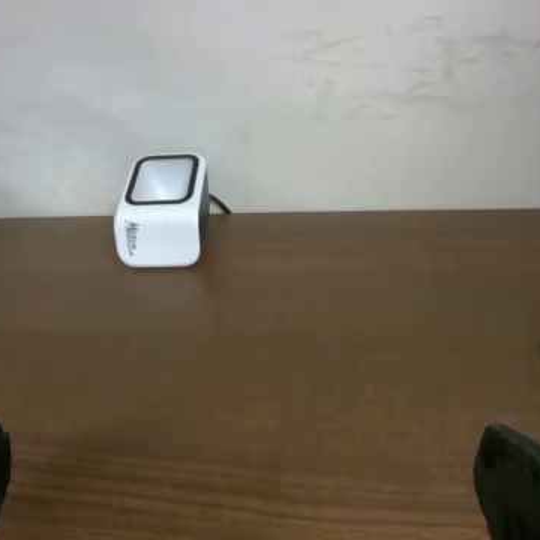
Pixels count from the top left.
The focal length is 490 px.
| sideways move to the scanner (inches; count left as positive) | 3.2 |
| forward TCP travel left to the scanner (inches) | 16.0 |
